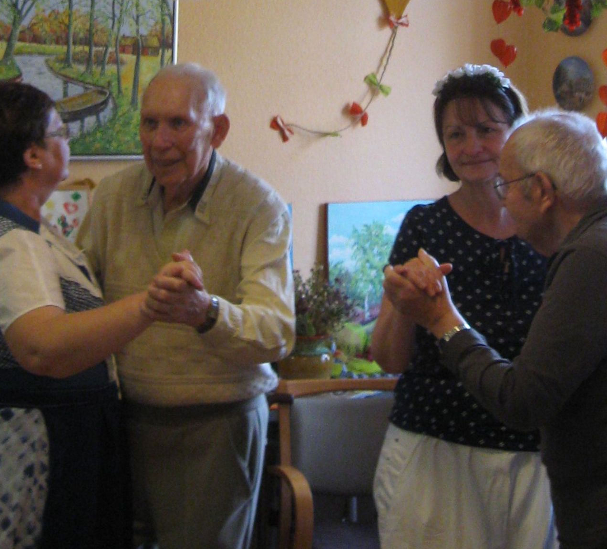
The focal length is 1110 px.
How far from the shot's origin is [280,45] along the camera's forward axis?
3.78 metres

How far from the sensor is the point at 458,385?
2.00 meters

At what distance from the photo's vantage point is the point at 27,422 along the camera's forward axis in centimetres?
190

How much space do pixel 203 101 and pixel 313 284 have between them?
5.05ft

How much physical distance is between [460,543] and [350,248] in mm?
2042

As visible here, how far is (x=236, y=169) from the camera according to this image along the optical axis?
7.33 feet

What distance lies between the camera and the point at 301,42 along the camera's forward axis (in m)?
3.81

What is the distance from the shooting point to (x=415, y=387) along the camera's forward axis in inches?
80.7

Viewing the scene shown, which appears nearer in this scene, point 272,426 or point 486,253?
point 486,253

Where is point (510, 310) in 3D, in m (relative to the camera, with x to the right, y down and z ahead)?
(0.38, 0.07, 2.02)

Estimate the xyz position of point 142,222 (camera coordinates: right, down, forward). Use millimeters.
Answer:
(-320, -103, 2205)

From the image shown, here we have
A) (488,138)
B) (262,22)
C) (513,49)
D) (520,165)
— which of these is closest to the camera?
(520,165)

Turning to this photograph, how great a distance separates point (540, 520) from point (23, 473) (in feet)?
2.97

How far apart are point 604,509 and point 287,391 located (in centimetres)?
131

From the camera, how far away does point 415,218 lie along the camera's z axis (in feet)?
7.02

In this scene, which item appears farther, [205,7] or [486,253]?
[205,7]

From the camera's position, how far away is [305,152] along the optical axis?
3847mm

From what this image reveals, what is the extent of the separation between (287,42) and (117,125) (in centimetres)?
71

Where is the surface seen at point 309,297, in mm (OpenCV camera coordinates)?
(20, 74, 3548)

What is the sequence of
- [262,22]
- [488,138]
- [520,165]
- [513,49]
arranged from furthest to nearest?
[262,22] → [513,49] → [488,138] → [520,165]

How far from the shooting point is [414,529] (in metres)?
1.98

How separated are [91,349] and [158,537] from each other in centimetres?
56

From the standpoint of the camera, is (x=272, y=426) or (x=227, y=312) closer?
(x=227, y=312)
